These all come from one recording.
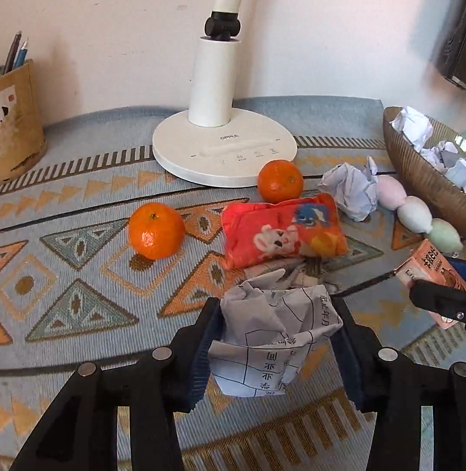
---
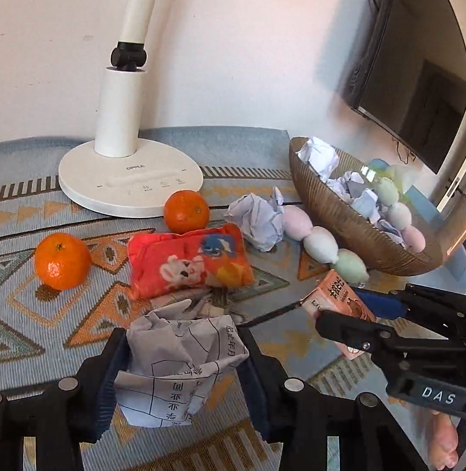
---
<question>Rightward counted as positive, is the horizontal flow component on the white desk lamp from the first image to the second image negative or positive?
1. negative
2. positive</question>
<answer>1.</answer>
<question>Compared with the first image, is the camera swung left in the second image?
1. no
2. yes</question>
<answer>1.</answer>
